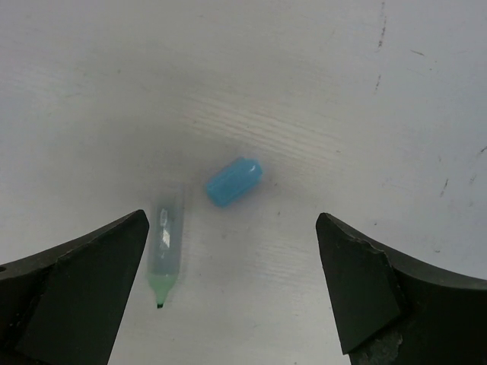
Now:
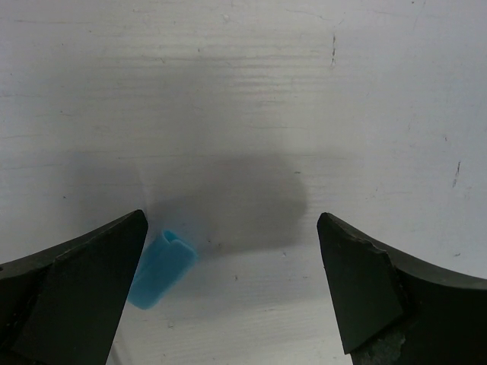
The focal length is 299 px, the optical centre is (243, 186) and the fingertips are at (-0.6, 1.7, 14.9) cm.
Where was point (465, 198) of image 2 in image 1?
[449, 207]
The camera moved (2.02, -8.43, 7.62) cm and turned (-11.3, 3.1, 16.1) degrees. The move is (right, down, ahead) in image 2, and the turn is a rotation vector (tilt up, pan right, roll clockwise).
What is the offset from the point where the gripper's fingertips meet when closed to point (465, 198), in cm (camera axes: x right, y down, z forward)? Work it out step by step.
In image 1: (449, 207)
Lens distortion: small
Without the rotation = (449, 207) rotated by (11.3, -3.1, -16.1) degrees = (420, 93)
Parallax in y = 93 - 198 = -105 px
Pixels from centre = 93 - 186 = -93 px
Depth = (focal length * move down - pixels from centre * move ahead) / parallax = (299 * (-8.43) - (-93) * 7.62) / (-105) = (-2520.57 - (-708.66)) / (-105) = -1811.91 / (-105) = 17.3 cm
Right of the camera = (x - centre x) * depth / focal length = (465 - 243) * 17.3 / 299 = 12.8 cm
Down from the camera = (y - centre y) * depth / focal length = (198 - 186) * 17.3 / 299 = 0.7 cm
From the fingertips = (right, down, depth) - fingertips = (12.8, 0.7, 17.3) - (-0.6, 1.7, 14.9) = (13.4, -1.0, 2.4) cm
Between the fingers? no
